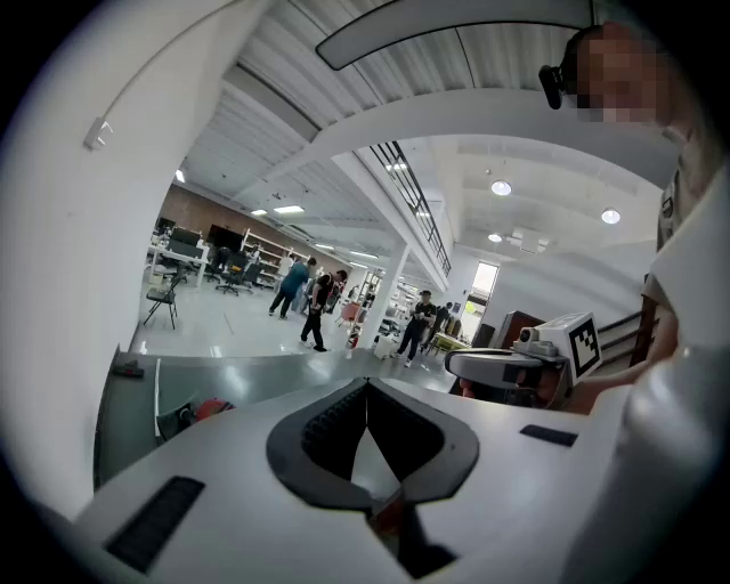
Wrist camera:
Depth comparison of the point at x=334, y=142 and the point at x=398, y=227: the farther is the point at x=398, y=227.
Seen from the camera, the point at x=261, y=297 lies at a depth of 5.29 m.
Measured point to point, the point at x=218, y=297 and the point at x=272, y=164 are 3.31 m apart.
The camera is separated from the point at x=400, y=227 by 3.09 m.
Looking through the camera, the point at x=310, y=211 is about 4.22 m away.
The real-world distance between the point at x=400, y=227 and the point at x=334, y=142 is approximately 2.02 m.
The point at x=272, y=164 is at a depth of 2.37 m.
